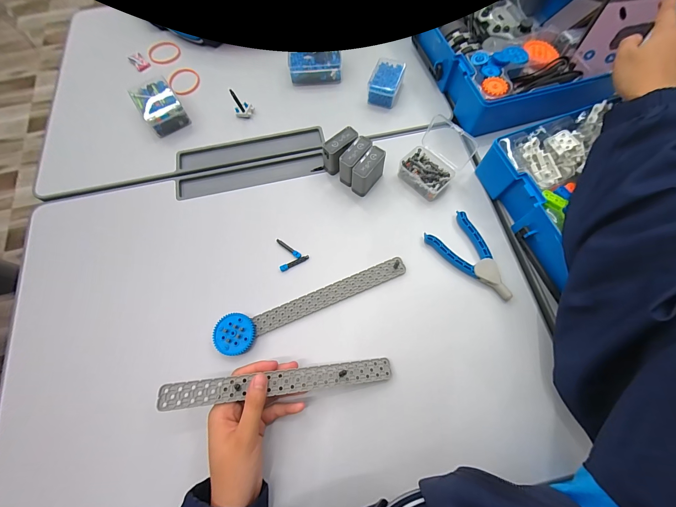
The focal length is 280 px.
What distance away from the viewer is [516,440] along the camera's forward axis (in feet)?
1.065

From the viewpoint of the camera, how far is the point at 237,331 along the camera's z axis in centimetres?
35.5

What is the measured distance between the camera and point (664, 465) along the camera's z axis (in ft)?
0.622

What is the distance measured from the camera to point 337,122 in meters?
0.501

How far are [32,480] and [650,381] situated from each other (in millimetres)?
680

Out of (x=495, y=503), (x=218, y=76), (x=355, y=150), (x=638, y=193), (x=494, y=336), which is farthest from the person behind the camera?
(x=218, y=76)

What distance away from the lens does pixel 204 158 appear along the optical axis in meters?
0.475

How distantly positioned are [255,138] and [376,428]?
0.477m

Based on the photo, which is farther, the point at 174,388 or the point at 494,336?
the point at 494,336

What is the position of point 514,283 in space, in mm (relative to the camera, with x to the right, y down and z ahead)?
(241, 42, 388)

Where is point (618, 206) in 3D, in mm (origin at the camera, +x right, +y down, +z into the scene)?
(281, -47, 286)

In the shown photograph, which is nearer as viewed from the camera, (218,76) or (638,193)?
(638,193)

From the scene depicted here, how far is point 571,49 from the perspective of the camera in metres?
0.445

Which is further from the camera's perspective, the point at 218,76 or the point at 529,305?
the point at 218,76

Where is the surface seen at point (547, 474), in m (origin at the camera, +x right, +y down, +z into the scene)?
(0.231, 0.244, 0.314)

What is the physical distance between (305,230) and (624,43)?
47.9 cm

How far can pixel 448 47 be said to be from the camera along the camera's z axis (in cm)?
45.1

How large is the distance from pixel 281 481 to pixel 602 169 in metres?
0.499

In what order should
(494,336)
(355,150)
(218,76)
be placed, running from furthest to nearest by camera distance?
1. (218,76)
2. (355,150)
3. (494,336)

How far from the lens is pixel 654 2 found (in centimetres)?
37.6

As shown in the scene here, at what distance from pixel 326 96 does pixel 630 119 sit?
1.376 feet

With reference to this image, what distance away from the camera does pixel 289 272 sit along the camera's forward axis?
400mm

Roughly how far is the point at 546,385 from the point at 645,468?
0.148 m
